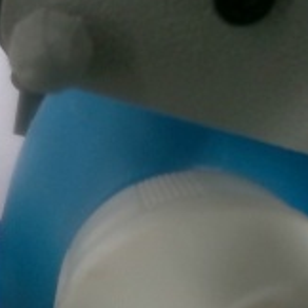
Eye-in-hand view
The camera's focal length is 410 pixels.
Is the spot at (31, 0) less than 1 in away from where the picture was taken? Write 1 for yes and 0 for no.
0
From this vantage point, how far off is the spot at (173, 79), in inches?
2.2 in
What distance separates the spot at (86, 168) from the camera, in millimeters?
80 mm
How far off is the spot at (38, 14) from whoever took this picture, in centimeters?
4.8 cm
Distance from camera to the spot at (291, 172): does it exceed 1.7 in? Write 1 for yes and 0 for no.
1
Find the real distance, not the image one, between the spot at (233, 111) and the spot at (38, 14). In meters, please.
0.029 m
